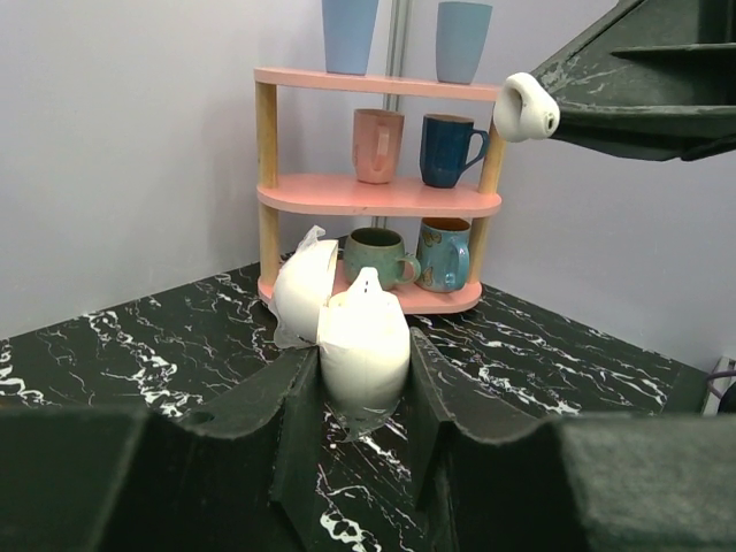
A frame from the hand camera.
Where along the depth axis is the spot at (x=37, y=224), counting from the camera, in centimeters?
About 59.4 centimeters from the camera.
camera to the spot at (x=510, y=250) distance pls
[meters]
0.903 meters or so.
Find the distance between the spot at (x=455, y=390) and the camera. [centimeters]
Its depth is about 9.1 centimeters.
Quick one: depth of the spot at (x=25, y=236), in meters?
Roughly 0.589 meters.
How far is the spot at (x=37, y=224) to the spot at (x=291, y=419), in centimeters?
About 68.3 centimeters, straight-line.
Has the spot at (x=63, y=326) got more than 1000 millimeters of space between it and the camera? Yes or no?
no
